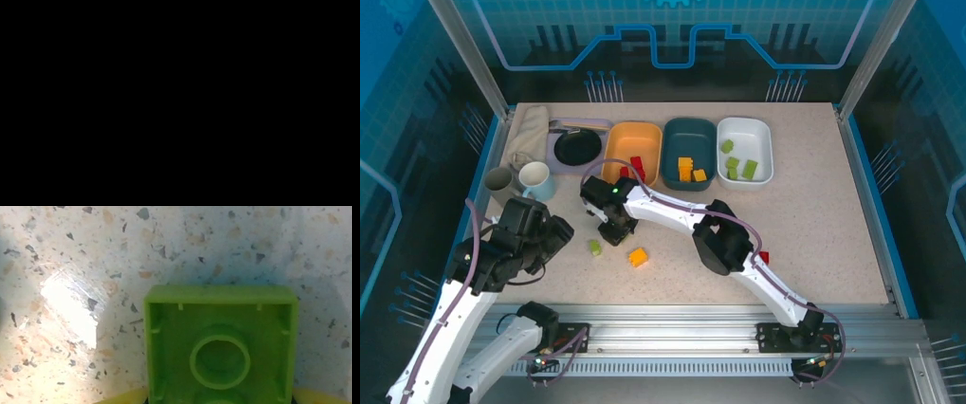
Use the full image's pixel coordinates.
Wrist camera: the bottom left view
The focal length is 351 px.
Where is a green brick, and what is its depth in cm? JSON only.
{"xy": [221, 326], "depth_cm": 7.8}
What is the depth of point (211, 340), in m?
0.075
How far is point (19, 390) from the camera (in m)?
0.093
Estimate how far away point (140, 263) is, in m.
0.084
